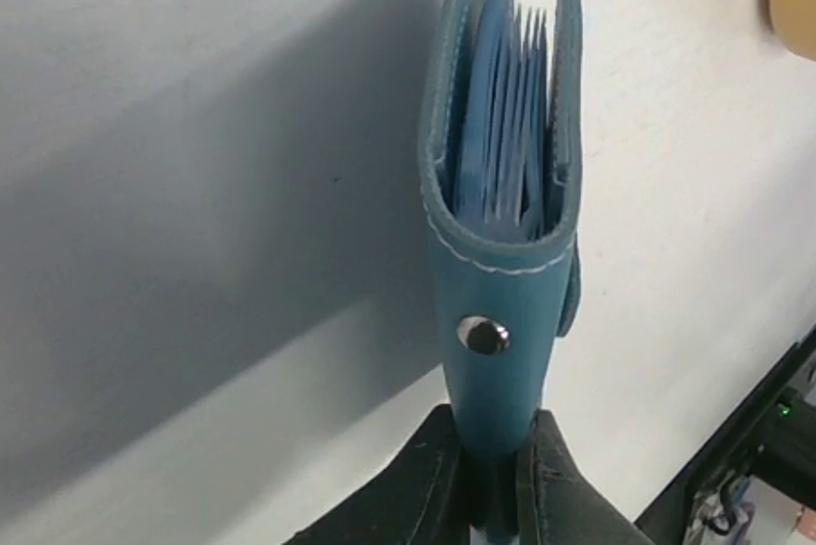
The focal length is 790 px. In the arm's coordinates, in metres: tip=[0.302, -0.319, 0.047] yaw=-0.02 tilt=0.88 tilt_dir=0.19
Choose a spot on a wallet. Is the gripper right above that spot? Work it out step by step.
Wallet: at (496, 129)
Spot straight below the gripper: (357, 324)
Error right in the image ≈ 0.000 m
Error up in the image ≈ 0.061 m
Image right, in the arm's axes = (cos(yaw), sin(yaw)) = (cos(-0.02), sin(-0.02)) = (1.000, -0.020)
Image up, in the arm's axes = (-sin(yaw), cos(yaw)) = (0.020, 1.000)
Move = error right · image right + error up · image up = 0.000 · (1.000, -0.020) + 0.061 · (0.020, 1.000) = (0.001, 0.061) m
New position = tip + move = (0.302, -0.319) + (0.001, 0.061) = (0.303, -0.258) m
Length of the move = √(0.001² + 0.061²) = 0.061 m
Lined up (within 0.02 m)? 0.061 ≥ 0.02, so no
